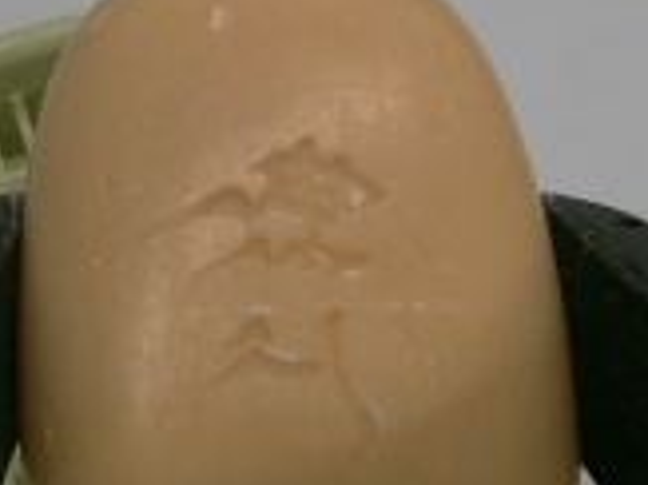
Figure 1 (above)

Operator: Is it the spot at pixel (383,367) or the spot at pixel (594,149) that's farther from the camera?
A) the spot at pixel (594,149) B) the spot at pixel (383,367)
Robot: A
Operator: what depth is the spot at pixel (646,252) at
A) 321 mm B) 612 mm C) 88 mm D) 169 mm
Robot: C
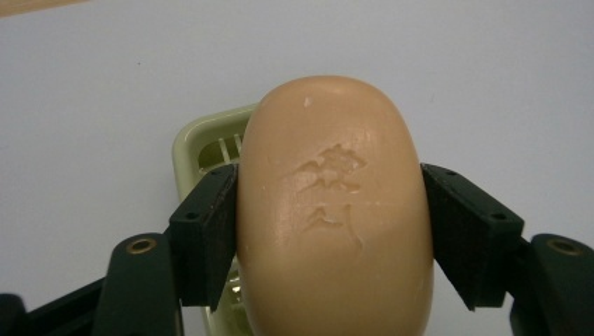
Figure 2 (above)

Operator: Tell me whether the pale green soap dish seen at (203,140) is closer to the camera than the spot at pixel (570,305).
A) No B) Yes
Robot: A
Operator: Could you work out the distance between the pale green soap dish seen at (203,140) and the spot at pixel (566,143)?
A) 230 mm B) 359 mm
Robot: A
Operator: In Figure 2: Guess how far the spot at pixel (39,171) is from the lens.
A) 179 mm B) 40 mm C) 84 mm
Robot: A
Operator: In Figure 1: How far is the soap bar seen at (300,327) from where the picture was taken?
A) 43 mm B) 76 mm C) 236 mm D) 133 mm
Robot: B
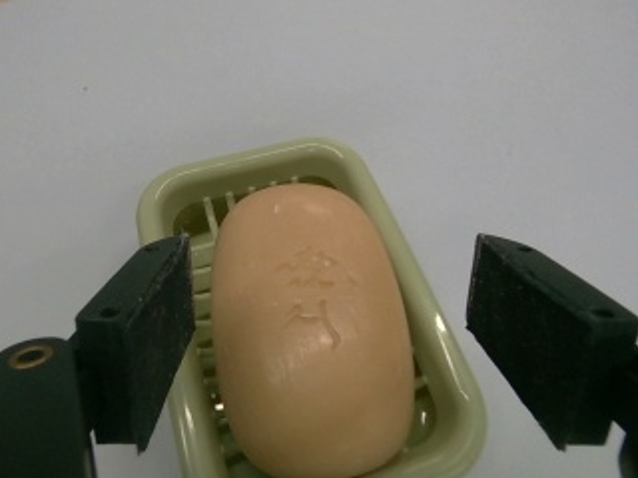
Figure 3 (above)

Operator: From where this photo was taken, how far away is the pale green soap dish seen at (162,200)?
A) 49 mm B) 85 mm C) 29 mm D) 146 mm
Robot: D
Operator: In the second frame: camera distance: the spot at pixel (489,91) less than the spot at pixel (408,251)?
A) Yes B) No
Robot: B
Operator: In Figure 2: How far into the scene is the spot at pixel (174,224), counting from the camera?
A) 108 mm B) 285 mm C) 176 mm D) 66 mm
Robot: D
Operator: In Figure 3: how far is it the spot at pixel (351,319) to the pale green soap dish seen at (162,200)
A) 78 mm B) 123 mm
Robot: A
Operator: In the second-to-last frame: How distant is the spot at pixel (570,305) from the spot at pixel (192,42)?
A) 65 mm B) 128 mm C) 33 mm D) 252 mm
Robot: D
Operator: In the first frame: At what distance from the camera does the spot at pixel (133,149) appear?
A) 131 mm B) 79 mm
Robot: B
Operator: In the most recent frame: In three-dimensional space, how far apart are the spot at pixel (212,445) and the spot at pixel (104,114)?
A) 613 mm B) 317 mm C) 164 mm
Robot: C
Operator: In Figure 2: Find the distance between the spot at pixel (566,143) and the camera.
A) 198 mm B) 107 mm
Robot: A
